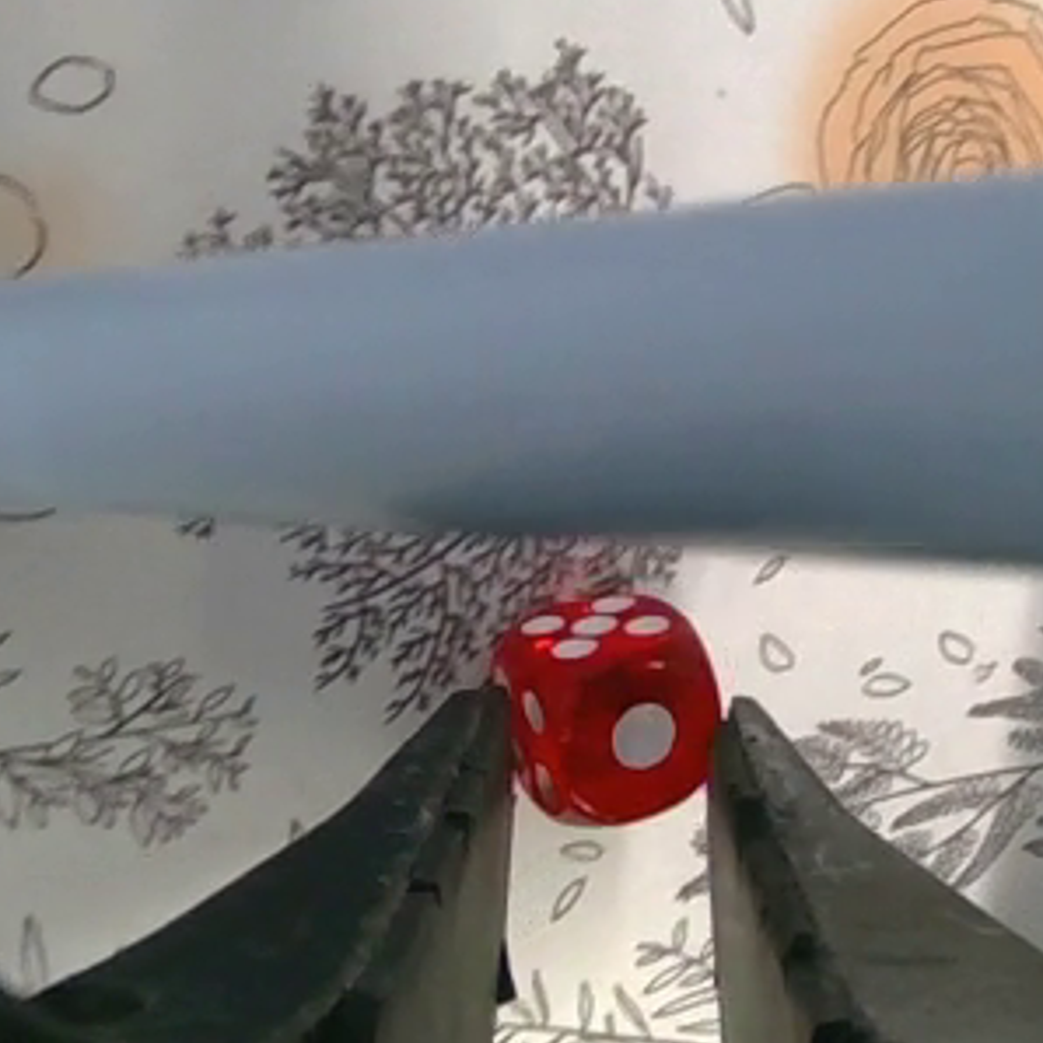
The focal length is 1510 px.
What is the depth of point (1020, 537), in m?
0.053
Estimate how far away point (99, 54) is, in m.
0.124
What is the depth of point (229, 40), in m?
0.128
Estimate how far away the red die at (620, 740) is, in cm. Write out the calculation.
Real size ≈ 2.2 cm
Edges: (588, 597), (638, 819)
Apparent size = √((638 - 588)² + (819 - 597)²) = 228 px
Distance = focal length × real size / apparent size = 1510 × 2.2 / 228 = 14.6 cm
